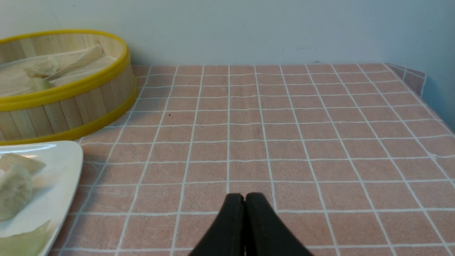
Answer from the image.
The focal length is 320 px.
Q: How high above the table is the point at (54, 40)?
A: 5.6 cm
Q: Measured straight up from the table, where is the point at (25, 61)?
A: 3.1 cm
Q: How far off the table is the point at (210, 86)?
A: 0.0 cm
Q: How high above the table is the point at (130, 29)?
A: 6.8 cm
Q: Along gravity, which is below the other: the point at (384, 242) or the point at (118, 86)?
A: the point at (384, 242)
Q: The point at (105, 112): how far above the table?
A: 1.7 cm
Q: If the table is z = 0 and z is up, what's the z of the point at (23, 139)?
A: 1.6 cm
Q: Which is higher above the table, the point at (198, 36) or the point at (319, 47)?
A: the point at (198, 36)
